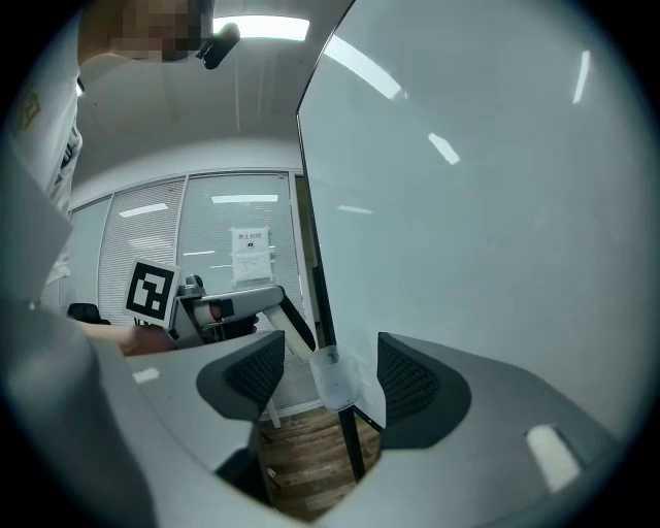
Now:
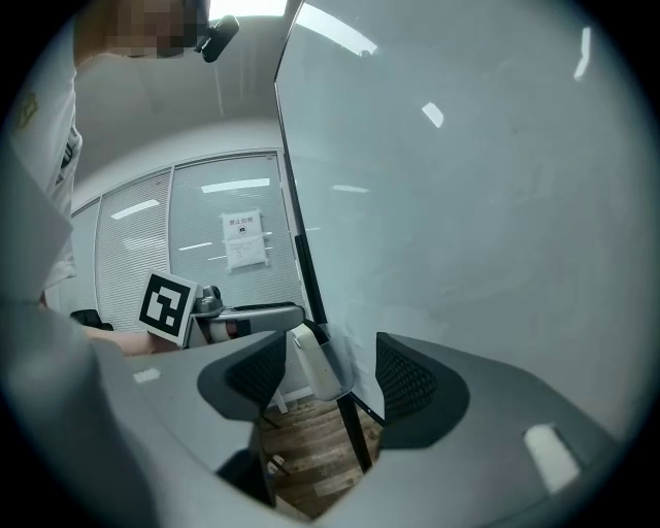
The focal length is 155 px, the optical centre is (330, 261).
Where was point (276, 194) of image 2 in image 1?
[285, 210]
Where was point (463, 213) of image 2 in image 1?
[448, 281]
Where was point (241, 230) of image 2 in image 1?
[249, 245]
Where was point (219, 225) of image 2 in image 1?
[227, 237]
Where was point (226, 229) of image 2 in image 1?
[234, 242]
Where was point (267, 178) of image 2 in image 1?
[277, 195]
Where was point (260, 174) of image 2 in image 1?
[270, 191]
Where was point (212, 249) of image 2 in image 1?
[218, 257]
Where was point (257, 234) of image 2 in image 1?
[264, 250]
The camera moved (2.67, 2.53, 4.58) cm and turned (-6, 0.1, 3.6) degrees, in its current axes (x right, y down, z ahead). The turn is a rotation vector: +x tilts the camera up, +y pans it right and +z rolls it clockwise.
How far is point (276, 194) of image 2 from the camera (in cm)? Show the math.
Match in image 1: (285, 210)
Lens distortion: small
Without the rotation = (285, 210) rotated by (6, -0.1, -3.6) degrees = (279, 194)
Shift in x = 279 - 276 = 3 px, too small to triangulate
Estimated depth ≈ 131.5 cm
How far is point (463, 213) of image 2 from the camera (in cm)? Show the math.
Match in image 1: (448, 281)
Lens distortion: too large to triangulate
Estimated depth ≈ 6.9 cm
